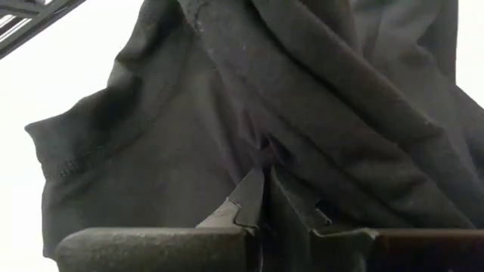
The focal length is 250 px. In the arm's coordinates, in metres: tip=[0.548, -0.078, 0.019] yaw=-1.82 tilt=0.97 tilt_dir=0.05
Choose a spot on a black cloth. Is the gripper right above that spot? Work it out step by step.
Black cloth: pixel (301, 84)
Spot straight below the gripper: (275, 188)
Offset right in the picture: about 0.023 m
Offset up in the picture: about 0.027 m
Picture right, in the arm's axes = (cos(yaw), sin(yaw)) = (cos(-1.82), sin(-1.82)) = (-0.247, -0.969)
Picture up, in the arm's axes = (-sin(yaw), cos(yaw)) = (0.969, -0.247)
Move = offset right * picture right + offset up * picture up = 0.023 * (-0.247, -0.969) + 0.027 * (0.969, -0.247) = (0.020, -0.029) m
New position = tip + move = (0.548, -0.078) + (0.020, -0.029) = (0.568, -0.107) m
Length of the move = sqrt(0.020^2 + (-0.029)^2) = 0.035 m
Lined up (within 0.02 m)? 0.035 >= 0.02, so no
